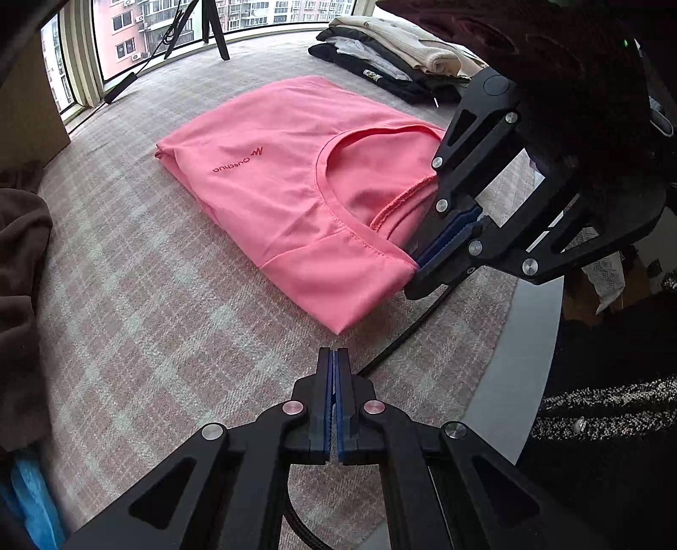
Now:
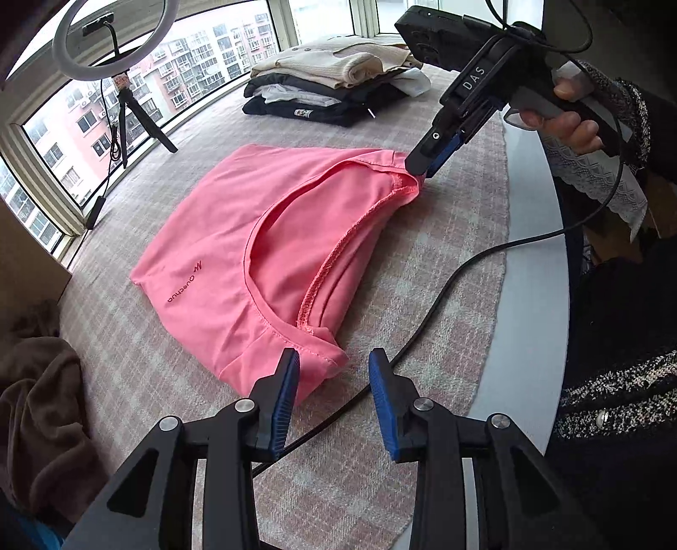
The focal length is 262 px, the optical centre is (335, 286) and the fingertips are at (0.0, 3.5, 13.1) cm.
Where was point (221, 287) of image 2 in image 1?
[283, 178]
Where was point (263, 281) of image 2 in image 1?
[335, 188]
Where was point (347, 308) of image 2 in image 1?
[405, 243]
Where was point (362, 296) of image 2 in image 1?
[414, 240]
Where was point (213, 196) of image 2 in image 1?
[283, 100]
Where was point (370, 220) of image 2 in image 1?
[438, 181]
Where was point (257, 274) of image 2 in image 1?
[329, 180]
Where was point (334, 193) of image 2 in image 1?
[409, 146]
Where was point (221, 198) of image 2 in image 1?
[291, 105]
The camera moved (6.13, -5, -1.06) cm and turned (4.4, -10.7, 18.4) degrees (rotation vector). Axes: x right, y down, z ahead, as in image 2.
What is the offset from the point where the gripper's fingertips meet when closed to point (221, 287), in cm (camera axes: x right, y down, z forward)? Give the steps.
Match in image 1: (283, 178)
Lens distortion: small
Corrected for the turn = (283, 178) rotated by (-4.4, 10.7, -18.4) degrees = (306, 216)
Parallax in x = 306 - 221 = 85 px
Pixels from centre = 306 - 335 = -29 px
Depth = (focal length · move right - pixels from centre · move ahead) / parallax = (262 · 6.13 - (-29) · (-1.06)) / 85 = (1606.06 - 30.74) / 85 = 1575.32 / 85 = 18.5 cm
Right of the camera ≈ -8.7 cm
Down from the camera ≈ 0.0 cm
From the fingertips = (right, down, depth) - fingertips = (-8.7, 0.0, 18.5) - (0.0, 3.5, 13.1) = (-8.7, -3.5, 5.4) cm
Would closing now pinch that exact spot? no
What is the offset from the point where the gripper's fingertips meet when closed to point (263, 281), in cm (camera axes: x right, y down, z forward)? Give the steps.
Match in image 1: (335, 188)
Lens distortion: small
Corrected for the turn = (335, 188) rotated by (-4.4, 10.7, -18.4) degrees = (356, 207)
Parallax in x = 356 - 263 = 93 px
Pixels from centre = 356 - 335 = 21 px
Depth = (focal length · move right - pixels from centre · move ahead) / parallax = (262 · 6.13 - 21 · (-1.06)) / 93 = (1606.06 - (-22.26)) / 93 = 1628.32 / 93 = 17.5 cm
Right of the camera = (x - centre x) · depth / focal length = (263 - 335) · 17.5 / 262 = -4.8 cm
Down from the camera = (y - centre y) · depth / focal length = (281 - 286) · 17.5 / 262 = -0.3 cm
From the fingertips = (right, down, depth) - fingertips = (-4.8, -0.3, 17.5) - (0.0, 3.5, 13.1) = (-4.8, -3.8, 4.4) cm
Would closing now pinch that exact spot? no
